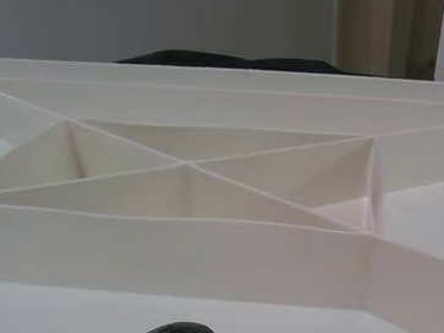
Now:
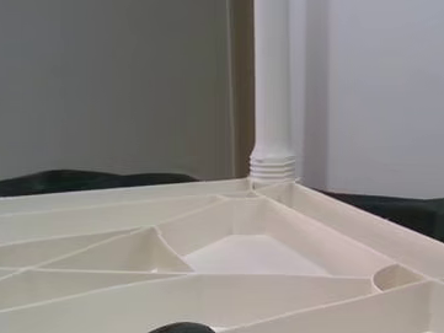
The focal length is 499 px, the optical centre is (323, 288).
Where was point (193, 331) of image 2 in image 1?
on the gripper
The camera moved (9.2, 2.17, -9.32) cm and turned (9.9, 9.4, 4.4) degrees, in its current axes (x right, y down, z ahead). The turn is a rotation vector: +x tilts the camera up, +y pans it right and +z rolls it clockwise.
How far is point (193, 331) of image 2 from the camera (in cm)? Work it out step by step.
Match in image 1: it moves with the camera, so can't triangulate
Depth by eye ≈ 9.2 cm
